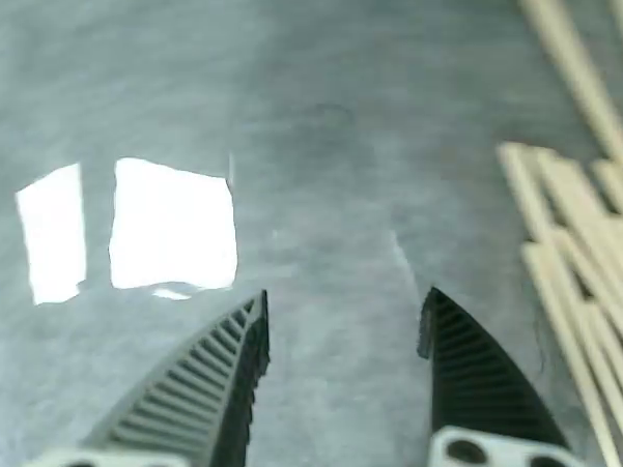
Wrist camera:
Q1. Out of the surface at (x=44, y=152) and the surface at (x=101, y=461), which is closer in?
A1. The surface at (x=101, y=461)

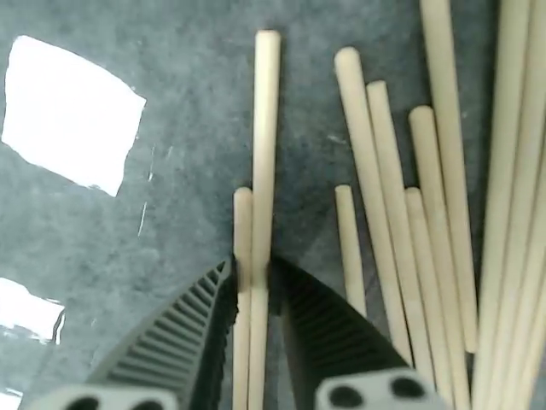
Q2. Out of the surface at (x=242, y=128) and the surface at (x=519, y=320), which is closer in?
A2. The surface at (x=242, y=128)

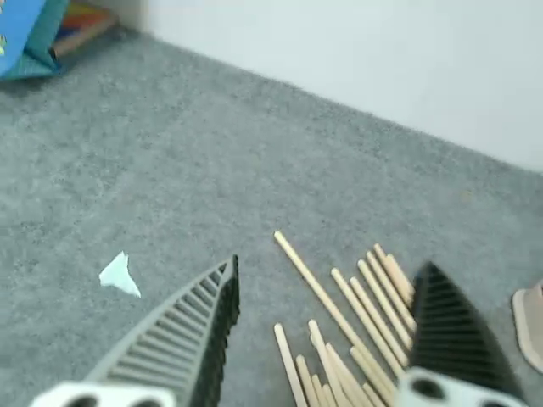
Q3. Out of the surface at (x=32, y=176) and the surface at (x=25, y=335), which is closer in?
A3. The surface at (x=25, y=335)

